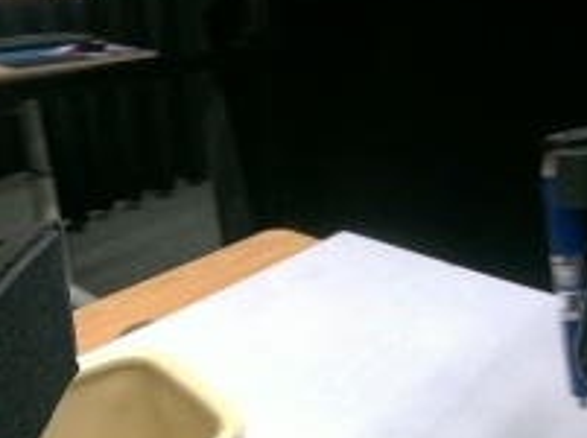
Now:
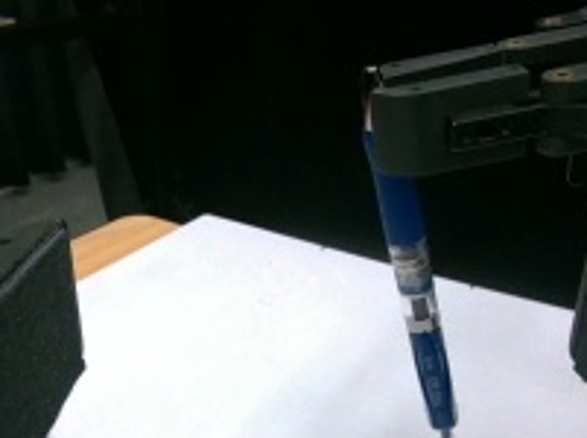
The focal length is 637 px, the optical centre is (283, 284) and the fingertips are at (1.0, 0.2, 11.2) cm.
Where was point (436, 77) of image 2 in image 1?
out of view
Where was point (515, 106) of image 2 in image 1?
out of view
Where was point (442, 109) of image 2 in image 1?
out of view
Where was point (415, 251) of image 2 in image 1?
[575, 259]
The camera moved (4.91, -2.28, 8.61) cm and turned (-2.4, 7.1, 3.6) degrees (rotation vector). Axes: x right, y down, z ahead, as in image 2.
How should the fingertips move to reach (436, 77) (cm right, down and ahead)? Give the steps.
Same point in image 1: out of view, so can't triangulate
Estimated depth ≈ 17.3 cm
Right of the camera = (x − centre x) × depth / focal length = (436 − 283) × 17.3 / 637 = 4.2 cm
Down from the camera = (y − centre y) × depth / focal length = (77 − 284) × 17.3 / 637 = -5.6 cm
Offset = (right, down, depth) − fingertips = (4.2, -5.6, 17.3) − (1.0, 0.2, 11.2) = (3.2, -5.8, 6.1) cm
If I closed now, would that point be between the fingertips? no
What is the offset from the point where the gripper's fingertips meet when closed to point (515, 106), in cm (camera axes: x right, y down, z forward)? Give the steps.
Same point in image 1: out of view, so can't triangulate
Estimated depth ≈ 16.1 cm
Right of the camera = (x − centre x) × depth / focal length = (515 − 283) × 16.1 / 637 = 5.9 cm
Down from the camera = (y − centre y) × depth / focal length = (106 − 284) × 16.1 / 637 = -4.5 cm
Offset = (right, down, depth) − fingertips = (5.9, -4.5, 16.1) − (1.0, 0.2, 11.2) = (4.9, -4.7, 4.9) cm
If I closed now, would that point be between the fingertips? no
